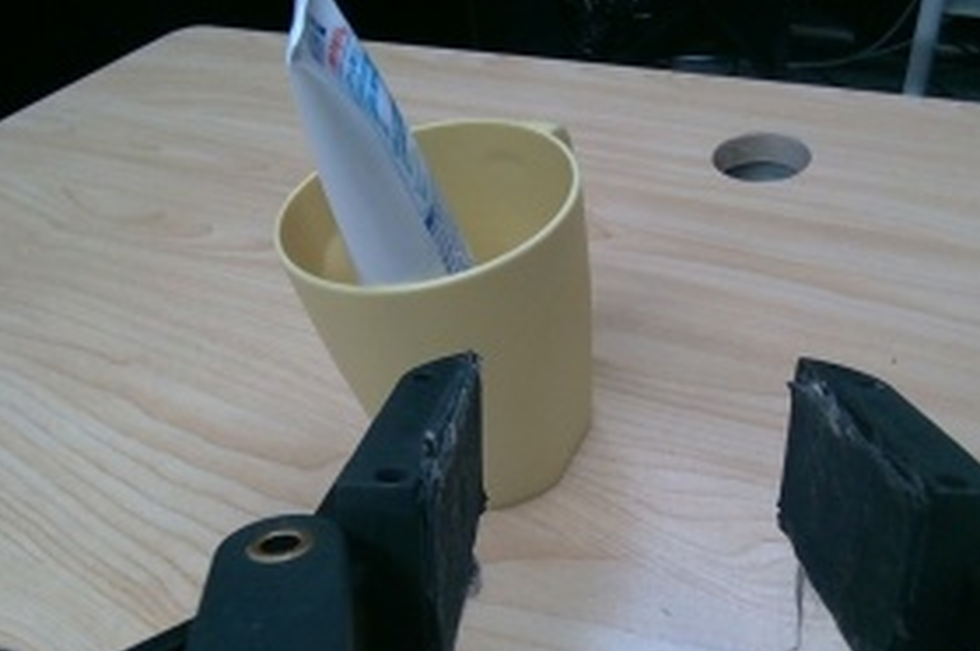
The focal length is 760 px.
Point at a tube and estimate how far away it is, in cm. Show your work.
Position in the image: (365, 152)
Edges: (295, 20), (420, 278)
Size in the image = √((420 − 295)² + (278 − 20)²) = 287 px
Real size ≈ 6.1 cm
Depth = focal length × real size ÷ size in the image = 760 × 6.1 ÷ 287 = 16.2 cm
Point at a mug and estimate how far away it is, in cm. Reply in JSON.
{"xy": [453, 313], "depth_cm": 18.7}
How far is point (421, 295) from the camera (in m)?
0.18
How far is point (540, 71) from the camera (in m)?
0.50
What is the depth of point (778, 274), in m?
0.33
